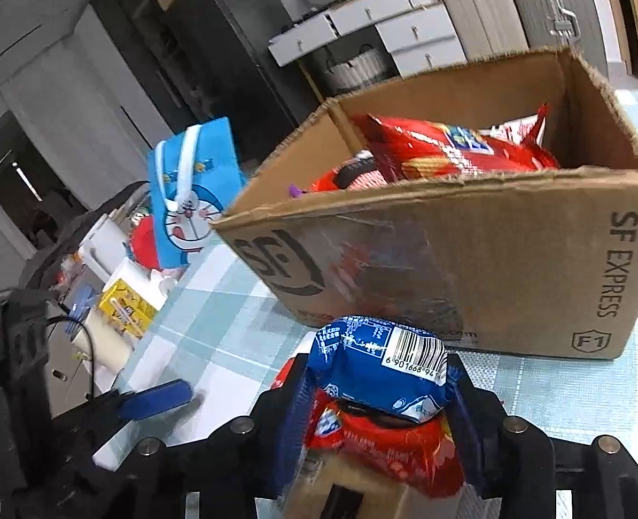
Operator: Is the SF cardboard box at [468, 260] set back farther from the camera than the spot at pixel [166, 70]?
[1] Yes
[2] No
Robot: 2
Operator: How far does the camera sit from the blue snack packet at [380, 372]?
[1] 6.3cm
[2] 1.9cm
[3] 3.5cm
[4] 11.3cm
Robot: 4
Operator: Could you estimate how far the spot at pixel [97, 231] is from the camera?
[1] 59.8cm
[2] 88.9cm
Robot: 2
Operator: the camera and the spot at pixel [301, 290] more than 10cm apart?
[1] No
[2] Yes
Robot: 2
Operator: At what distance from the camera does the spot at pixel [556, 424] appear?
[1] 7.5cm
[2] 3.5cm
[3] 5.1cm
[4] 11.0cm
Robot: 4
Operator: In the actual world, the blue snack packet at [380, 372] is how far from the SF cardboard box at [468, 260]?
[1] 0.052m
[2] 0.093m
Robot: 1
